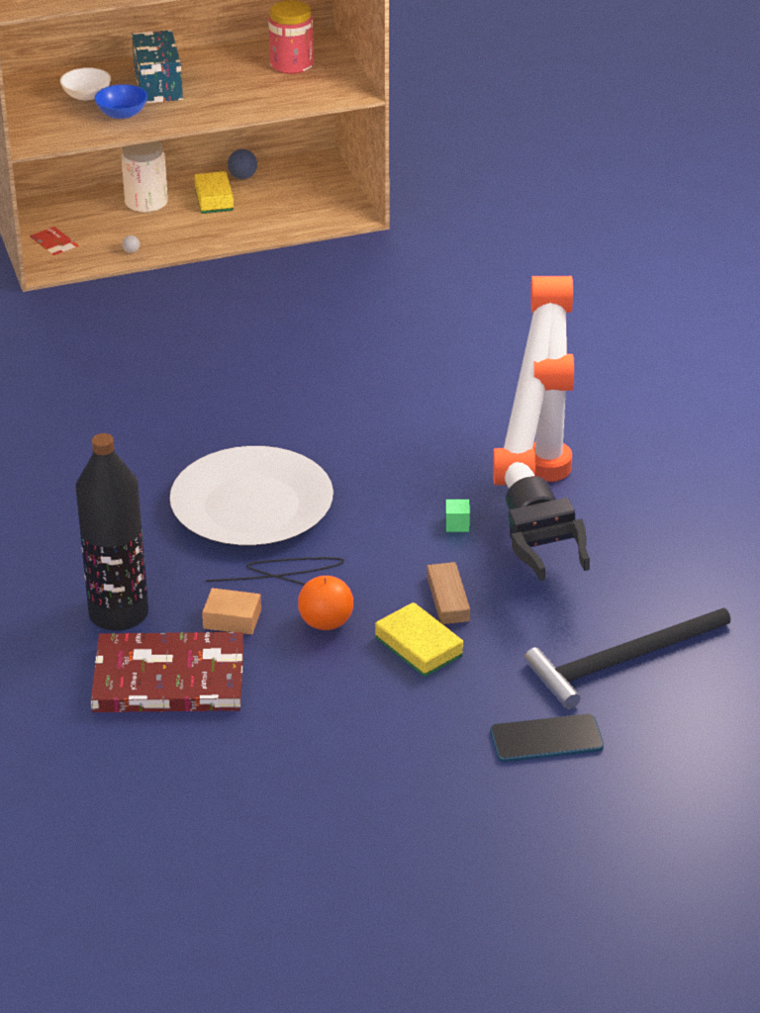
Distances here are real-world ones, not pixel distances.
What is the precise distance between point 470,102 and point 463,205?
40.4cm

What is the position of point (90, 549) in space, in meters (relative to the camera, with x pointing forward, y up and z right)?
(3.359, -0.061, -0.411)

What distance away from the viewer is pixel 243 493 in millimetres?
3694

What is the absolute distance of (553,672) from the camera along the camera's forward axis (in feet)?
10.91

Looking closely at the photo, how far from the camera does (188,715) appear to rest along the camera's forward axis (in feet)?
10.81

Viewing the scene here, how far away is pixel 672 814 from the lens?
3138 mm

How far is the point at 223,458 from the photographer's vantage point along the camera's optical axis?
3.74m

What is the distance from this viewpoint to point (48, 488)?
3.71m

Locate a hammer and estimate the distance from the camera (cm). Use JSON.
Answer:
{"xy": [617, 655], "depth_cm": 335.9}

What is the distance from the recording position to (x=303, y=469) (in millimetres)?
3722

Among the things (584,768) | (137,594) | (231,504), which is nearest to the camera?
(584,768)

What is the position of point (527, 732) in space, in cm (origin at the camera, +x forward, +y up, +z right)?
(325.3, -31.1, 20.3)

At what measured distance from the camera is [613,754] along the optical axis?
323.0cm

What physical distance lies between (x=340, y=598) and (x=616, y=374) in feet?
2.62

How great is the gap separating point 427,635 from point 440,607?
0.233 feet

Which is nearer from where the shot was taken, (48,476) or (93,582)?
(93,582)

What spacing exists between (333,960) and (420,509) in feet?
3.03

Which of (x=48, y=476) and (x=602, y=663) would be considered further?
(x=48, y=476)
